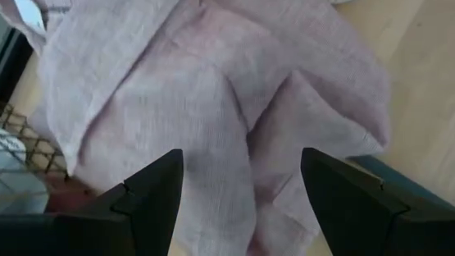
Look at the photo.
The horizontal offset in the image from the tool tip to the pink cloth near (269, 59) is 1 cm to the right.
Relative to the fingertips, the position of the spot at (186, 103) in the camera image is higher.
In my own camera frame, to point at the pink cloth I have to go up.
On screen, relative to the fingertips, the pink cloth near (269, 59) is higher.
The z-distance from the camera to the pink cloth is 11 cm.
